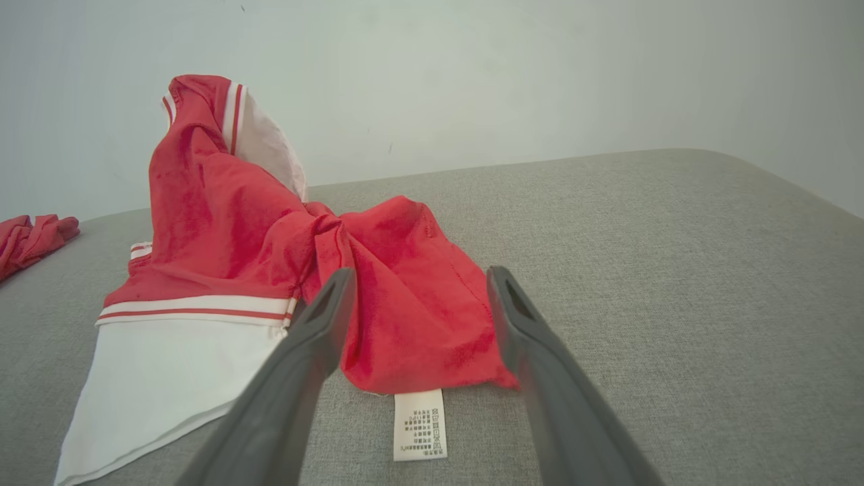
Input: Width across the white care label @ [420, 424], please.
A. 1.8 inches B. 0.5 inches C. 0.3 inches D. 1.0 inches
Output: D
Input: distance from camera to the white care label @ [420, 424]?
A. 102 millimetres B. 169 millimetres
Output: B
